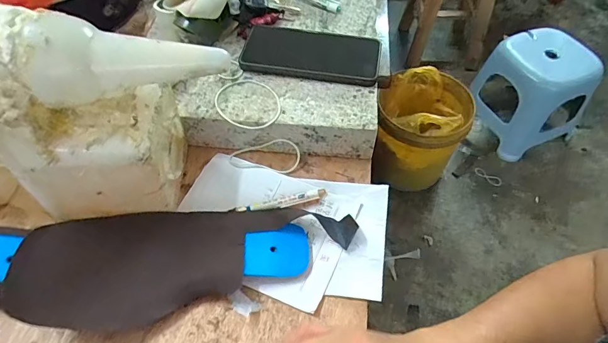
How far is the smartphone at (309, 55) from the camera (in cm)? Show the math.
Edges: (243, 47), (378, 64)
True span across the view ≈ 16.5 cm
Span in pixels = √((378 − 243)² + (64 − 47)²) = 136 px
Focal length ≈ 390 px
Distance from the camera = focal length × true span / span in pixels = 390 × 16.5 / 136 = 47.3 cm
